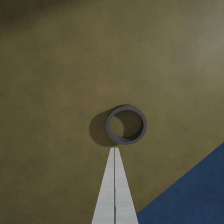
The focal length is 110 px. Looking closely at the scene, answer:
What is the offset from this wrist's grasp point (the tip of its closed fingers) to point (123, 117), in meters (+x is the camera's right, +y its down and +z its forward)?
(0.023, -0.029, 0.139)

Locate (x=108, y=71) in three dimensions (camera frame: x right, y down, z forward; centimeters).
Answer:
(-0.8, -8.7, 24.6)

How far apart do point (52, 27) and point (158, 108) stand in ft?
0.920

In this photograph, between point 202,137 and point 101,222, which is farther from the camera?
point 202,137

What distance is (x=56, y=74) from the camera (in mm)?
249

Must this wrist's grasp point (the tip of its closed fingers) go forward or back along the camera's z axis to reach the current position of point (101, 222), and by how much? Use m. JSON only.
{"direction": "back", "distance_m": 0.075}

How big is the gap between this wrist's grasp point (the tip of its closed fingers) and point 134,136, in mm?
148

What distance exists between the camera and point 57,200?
1.116ft

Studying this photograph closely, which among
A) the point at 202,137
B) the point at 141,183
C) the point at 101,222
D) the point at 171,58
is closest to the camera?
the point at 101,222

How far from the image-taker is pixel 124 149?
0.293 meters

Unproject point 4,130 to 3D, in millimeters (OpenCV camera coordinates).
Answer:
(-272, 47, 285)

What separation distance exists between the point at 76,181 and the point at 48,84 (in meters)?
0.271

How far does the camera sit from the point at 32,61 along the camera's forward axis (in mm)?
243

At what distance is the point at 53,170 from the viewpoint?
0.313 m

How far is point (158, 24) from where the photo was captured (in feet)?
0.728

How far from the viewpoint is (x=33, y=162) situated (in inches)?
12.10

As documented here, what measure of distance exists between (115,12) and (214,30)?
0.655 feet

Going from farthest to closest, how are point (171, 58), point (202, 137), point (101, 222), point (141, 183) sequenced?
point (141, 183)
point (202, 137)
point (171, 58)
point (101, 222)

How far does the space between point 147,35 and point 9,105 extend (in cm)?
34.6

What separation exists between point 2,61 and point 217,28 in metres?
0.447

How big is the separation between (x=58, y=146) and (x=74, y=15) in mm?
295

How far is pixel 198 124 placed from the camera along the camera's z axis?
27.3 cm

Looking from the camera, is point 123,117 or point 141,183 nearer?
point 123,117

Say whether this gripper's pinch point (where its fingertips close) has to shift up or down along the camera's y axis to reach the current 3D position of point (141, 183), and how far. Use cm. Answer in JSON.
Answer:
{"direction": "down", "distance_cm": 15.9}

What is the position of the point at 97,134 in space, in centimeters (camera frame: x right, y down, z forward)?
(-3.6, 5.6, 28.3)

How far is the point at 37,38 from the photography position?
0.759 ft
